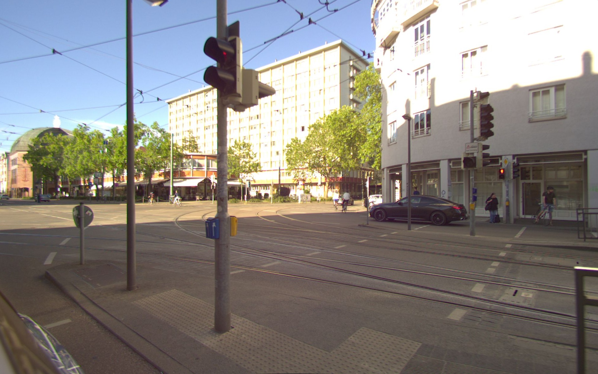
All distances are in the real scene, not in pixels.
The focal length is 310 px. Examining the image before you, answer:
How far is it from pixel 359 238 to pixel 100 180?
2824 inches

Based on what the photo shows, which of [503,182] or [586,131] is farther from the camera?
[503,182]

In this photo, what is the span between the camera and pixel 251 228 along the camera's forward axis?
16.3 meters

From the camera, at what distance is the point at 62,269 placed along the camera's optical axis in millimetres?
7625

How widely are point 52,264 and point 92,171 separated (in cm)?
6762

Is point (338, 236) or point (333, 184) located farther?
point (333, 184)

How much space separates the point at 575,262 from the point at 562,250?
4.10ft

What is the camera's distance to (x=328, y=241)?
36.2ft

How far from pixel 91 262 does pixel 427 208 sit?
13.7 metres

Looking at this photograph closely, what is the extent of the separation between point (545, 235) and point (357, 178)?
6740 cm

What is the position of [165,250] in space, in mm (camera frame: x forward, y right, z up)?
(10136, -4209, -2048)

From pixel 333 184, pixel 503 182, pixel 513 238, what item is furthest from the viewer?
pixel 333 184

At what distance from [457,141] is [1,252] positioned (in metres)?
21.1

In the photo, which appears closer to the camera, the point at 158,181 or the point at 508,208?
the point at 508,208

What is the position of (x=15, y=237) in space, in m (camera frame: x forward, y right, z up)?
(15.49, -13.92, -2.50)

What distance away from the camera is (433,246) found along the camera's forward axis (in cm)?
944

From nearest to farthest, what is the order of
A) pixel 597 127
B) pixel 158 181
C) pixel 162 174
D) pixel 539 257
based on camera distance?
pixel 539 257
pixel 597 127
pixel 162 174
pixel 158 181

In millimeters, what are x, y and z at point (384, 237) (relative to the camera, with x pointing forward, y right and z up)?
(11661, 3368, -1862)

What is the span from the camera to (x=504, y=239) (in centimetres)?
1061

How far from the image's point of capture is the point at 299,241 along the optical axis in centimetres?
1105

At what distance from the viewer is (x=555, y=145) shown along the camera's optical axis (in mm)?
14807

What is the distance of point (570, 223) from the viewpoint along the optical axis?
15.6 meters

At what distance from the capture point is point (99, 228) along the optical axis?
1938 cm
